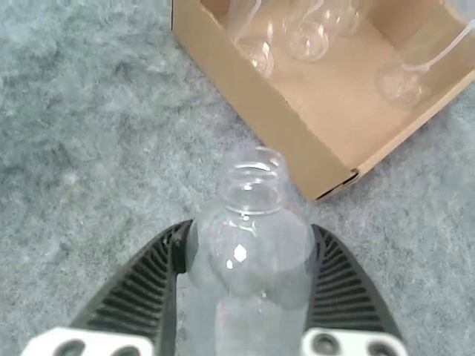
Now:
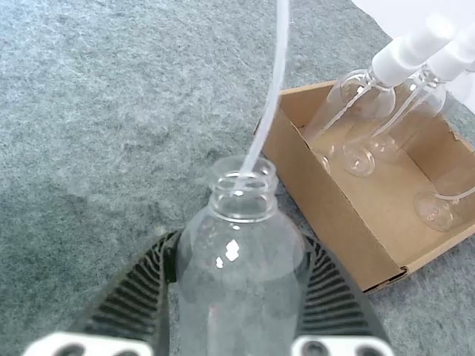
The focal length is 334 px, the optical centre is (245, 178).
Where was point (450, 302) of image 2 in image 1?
[418, 187]
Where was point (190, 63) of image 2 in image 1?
out of view
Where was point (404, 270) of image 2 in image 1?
[356, 172]
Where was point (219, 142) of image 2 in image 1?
[128, 49]
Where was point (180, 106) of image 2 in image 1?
[68, 9]
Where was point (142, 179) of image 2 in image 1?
[37, 118]
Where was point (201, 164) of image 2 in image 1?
[109, 84]
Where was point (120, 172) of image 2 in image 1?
[7, 115]
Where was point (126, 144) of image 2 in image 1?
[5, 78]
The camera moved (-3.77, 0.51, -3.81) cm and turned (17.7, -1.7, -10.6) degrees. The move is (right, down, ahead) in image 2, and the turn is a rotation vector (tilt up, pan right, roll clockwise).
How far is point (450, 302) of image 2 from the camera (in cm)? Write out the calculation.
In image 1: (418, 187)
Lens distortion: small
Corrected for the turn = (418, 187) rotated by (-17.7, 1.7, 10.6) degrees = (429, 332)
Shift in y = 332 - 302 = 30 px
Pixels from centre = 332 - 178 = 154 px
Depth = (focal length × move down - pixels from centre × move ahead) / shift = (334 × 0.51 - 154 × (-3.81)) / 30 = (170.34 - (-586.74)) / 30 = 757.08 / 30 = 25.2 cm
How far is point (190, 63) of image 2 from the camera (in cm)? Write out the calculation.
In image 1: out of view, so can't triangulate
Estimated depth ≈ 31.9 cm
